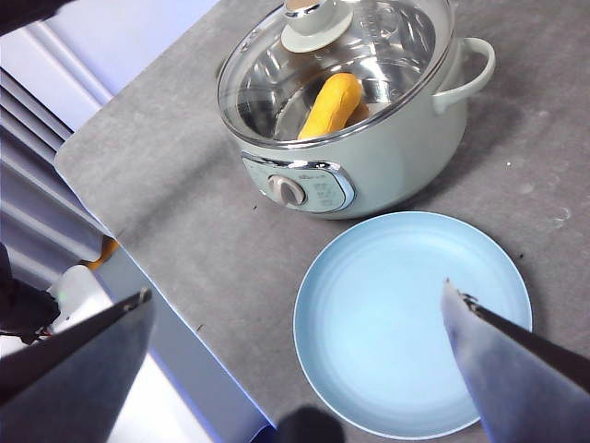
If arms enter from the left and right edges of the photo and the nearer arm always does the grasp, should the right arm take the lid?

Yes

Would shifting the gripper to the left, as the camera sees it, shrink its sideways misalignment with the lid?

No

